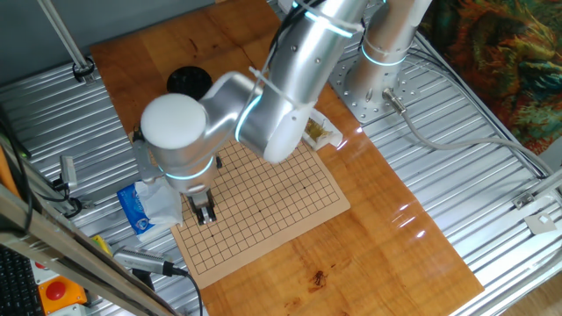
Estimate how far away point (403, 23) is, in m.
0.954
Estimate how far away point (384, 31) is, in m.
0.993
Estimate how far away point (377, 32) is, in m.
1.011
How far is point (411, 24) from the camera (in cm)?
95.6
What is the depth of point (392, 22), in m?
0.964
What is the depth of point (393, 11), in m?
0.940
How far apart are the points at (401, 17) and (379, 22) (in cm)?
6.3
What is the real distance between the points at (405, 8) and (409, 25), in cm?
5.7
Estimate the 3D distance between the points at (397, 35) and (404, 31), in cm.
1.9
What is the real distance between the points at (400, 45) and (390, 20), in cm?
8.1
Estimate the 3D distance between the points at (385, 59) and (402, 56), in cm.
4.9
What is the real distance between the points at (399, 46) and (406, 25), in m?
0.067
